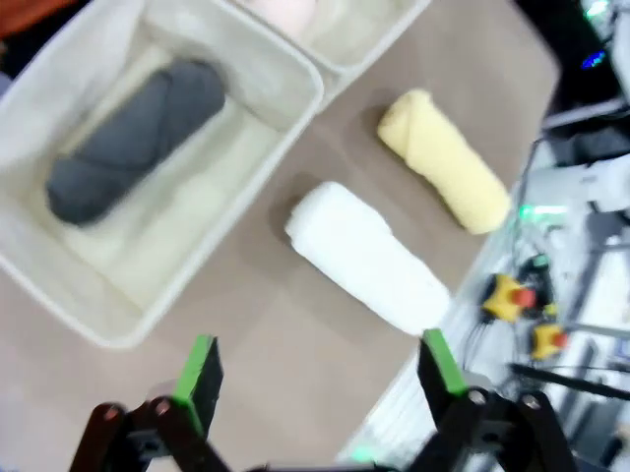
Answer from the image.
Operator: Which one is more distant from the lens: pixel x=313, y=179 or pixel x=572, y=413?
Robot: pixel x=572, y=413
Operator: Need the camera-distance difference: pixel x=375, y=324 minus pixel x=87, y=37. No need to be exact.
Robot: about 0.22m
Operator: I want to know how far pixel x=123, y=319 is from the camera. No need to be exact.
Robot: about 0.28m
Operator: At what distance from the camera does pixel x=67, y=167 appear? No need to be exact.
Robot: about 0.26m
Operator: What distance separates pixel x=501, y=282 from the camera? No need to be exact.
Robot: about 0.67m
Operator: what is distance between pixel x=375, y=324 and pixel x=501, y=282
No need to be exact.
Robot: about 0.38m
